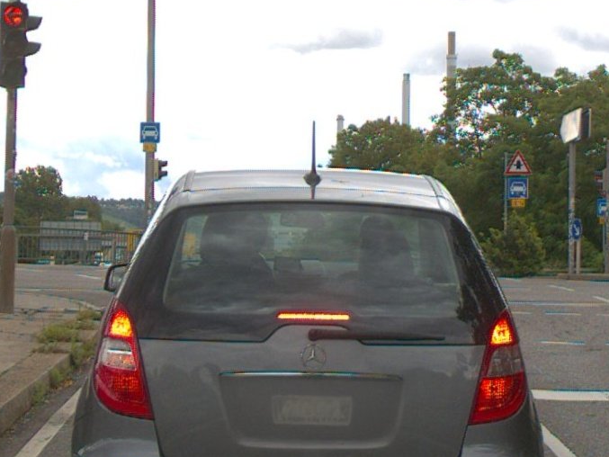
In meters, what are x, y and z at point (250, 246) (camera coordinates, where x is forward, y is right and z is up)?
(6.41, -0.24, -0.07)

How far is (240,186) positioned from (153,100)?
41340mm

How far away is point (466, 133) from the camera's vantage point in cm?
7504

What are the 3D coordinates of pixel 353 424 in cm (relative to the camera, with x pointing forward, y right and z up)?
(519, 18, -66)

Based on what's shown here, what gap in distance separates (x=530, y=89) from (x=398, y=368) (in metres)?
68.1

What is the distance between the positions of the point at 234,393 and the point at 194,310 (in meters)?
0.37

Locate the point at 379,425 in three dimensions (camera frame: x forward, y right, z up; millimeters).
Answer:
(5055, 261, -650)

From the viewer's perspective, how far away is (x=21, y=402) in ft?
30.0

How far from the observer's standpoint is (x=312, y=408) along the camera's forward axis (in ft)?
16.6

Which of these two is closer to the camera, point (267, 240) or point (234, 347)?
point (234, 347)

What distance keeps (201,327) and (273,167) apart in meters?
1.32

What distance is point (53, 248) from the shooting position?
41429 mm

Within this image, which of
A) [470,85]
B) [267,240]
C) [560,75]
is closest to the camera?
[267,240]

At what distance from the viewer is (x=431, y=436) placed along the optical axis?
506cm

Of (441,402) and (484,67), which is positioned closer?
(441,402)

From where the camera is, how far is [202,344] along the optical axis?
5.06 meters

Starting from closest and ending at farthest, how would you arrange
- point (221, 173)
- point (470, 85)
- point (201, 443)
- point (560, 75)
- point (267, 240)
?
point (201, 443) < point (221, 173) < point (267, 240) < point (560, 75) < point (470, 85)

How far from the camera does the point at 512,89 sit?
235 feet

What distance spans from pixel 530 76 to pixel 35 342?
2543 inches

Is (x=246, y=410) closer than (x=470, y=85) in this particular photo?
Yes

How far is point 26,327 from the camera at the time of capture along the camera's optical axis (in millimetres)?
14005

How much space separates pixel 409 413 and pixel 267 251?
69.0 inches

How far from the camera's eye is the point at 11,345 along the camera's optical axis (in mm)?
12380
